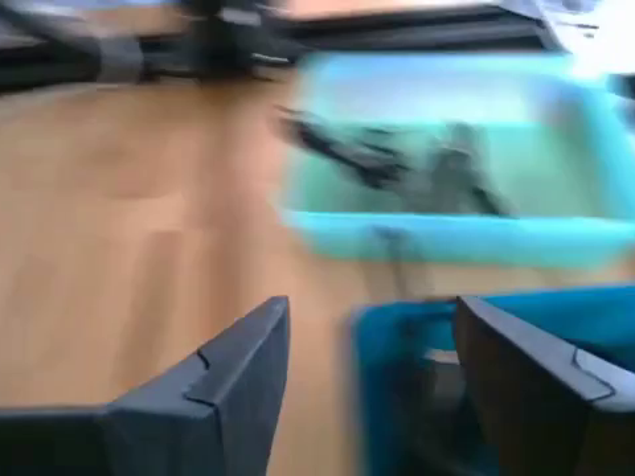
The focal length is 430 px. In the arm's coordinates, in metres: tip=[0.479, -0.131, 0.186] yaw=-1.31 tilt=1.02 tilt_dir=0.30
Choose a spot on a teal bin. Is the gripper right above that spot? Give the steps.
Teal bin: pixel (572, 184)
Where the gripper would land: (372, 457)
Gap right in the image ≈ 0.181 m
Gap up in the image ≈ 0.213 m
Image right, in the arm's axes = (cos(yaw), sin(yaw)) = (cos(-1.31), sin(-1.31)) = (0.258, -0.966)
Image up, in the arm's axes = (-sin(yaw), cos(yaw)) = (0.966, 0.258)
Move = gap right · image right + gap up · image up = 0.181 · (0.258, -0.966) + 0.213 · (0.966, 0.258) = (0.252, -0.120) m
Target = tip + move = (0.479, -0.131) + (0.252, -0.120) = (0.731, -0.251) m
Length of the move = √(0.252² + (-0.120)²) = 0.279 m
Lined up (within 0.02 m)? 0.279 ≥ 0.02, so no
